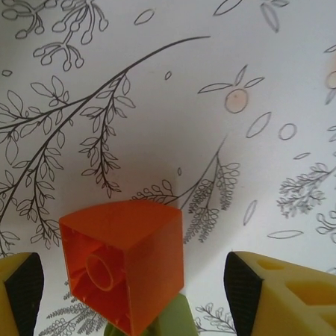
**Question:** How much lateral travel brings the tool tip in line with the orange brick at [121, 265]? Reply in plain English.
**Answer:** Roughly 0.004 meters to the left for the orange brick at [121, 265].

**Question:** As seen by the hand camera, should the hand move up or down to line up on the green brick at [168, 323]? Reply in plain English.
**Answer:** Down in the wrist-cam view.

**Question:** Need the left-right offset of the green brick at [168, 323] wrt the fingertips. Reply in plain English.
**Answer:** About 0.012 meters to the right, I think.

